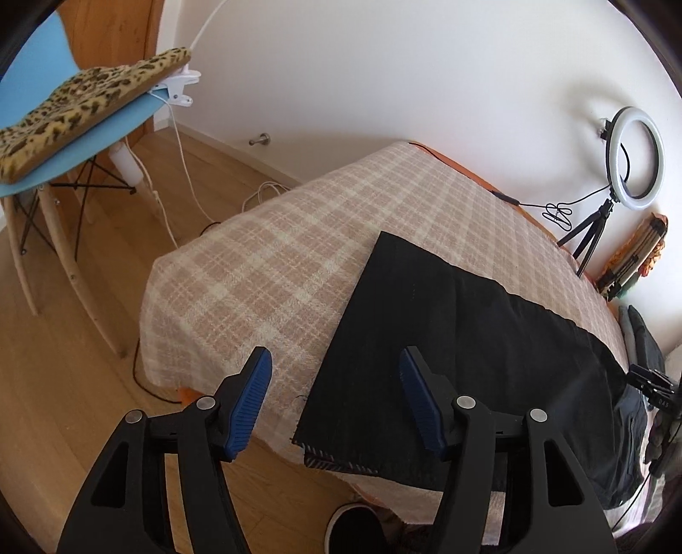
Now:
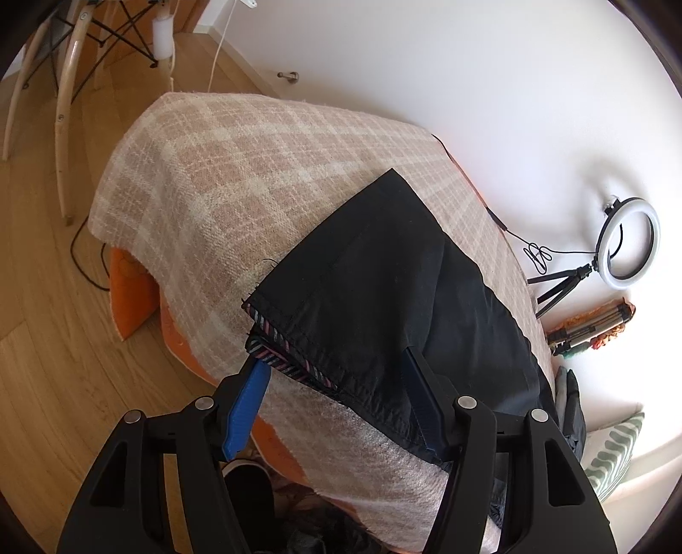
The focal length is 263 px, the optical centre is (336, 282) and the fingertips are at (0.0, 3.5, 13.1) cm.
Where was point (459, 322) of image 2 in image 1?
[487, 357]
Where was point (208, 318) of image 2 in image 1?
[274, 434]
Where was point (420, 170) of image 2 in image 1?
[412, 203]
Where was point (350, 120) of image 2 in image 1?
[326, 193]
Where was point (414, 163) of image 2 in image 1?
[403, 199]
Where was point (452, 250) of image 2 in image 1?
[464, 284]
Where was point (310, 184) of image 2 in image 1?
[310, 303]
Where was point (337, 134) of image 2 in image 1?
[319, 221]
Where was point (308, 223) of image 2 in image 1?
[321, 345]
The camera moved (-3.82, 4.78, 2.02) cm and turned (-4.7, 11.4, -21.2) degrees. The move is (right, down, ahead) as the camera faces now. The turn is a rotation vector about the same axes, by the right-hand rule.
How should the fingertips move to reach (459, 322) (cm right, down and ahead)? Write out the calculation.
Match in image 1: (487, 357)
Lens distortion: large, but it mostly cancels out here
Corrected for the turn = (487, 357) rotated by (4.7, -11.4, 21.2) degrees = (393, 365)
Disparity in x = 393 − 459 = -66 px
Pixels from centre = 393 − 336 = 57 px
Depth = (focal length × move right − pixels from centre × move ahead) ÷ disparity = (263 × (-3.82) − 57 × 2.02) ÷ (-66) = (-1004.66 − 115.14) ÷ (-66) = -1119.8 ÷ (-66) = 17.0 cm
Right of the camera ≈ 8.7 cm
Down from the camera ≈ 2.8 cm
From the fingertips = (right, down, depth) − fingertips = (8.7, 2.8, 17.0) − (0.0, 3.5, 13.1) = (8.7, -0.7, 3.9) cm
Would closing now pinch that exact spot? no
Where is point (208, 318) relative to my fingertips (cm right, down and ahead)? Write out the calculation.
Match in image 1: (274, 434)
Lens distortion: too large to triangulate
Estimated depth ≈ 13.7 cm
Right of the camera ≈ -7.3 cm
Down from the camera ≈ 2.1 cm
From the fingertips = (right, down, depth) − fingertips = (-7.3, 2.1, 13.7) − (0.0, 3.5, 13.1) = (-7.3, -1.4, 0.6) cm
Would closing now pinch that exact spot? no
